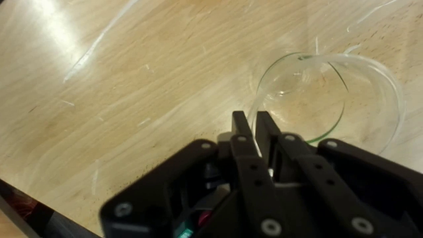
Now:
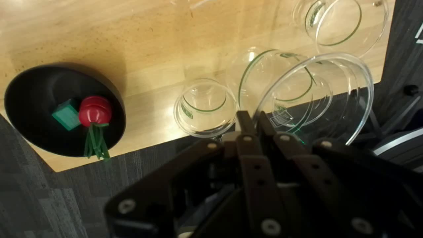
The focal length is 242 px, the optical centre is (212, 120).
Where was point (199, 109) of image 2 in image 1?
hidden
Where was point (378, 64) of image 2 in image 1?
out of view
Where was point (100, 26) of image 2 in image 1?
[186, 132]
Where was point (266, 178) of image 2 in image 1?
on the gripper
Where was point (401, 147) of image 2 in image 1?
out of view
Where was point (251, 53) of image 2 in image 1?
[407, 95]
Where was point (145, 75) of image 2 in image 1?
hidden
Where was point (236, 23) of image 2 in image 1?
[379, 63]
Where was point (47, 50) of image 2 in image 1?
[128, 176]
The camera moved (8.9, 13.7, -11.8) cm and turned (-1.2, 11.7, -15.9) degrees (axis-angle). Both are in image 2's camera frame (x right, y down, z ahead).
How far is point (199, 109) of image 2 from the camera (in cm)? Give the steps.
Same point in image 1: hidden, so can't triangulate
Depth by eye ≈ 47.6 cm
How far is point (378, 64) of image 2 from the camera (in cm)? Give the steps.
Same point in image 1: out of view, so can't triangulate
Depth by eye ≈ 47.4 cm
